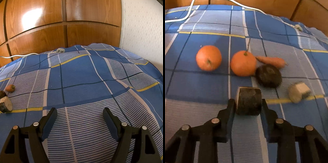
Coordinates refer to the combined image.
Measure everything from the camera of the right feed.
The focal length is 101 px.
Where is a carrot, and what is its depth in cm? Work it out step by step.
Pixel: (272, 61)
Endpoints: (259, 56), (285, 65)
Span in pixels = √((285 − 259)² + (65 − 56)²) = 28 px
Actual span ≈ 5.4 cm
Depth = focal length × actual span ÷ span in pixels = 101 × 5.4 ÷ 28 = 19.5 cm
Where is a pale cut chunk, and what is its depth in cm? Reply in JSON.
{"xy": [298, 91], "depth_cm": 13.8}
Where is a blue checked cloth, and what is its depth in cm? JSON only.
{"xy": [198, 82], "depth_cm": 13.7}
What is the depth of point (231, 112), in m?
0.09
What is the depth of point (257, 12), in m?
0.30
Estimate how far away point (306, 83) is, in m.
0.19
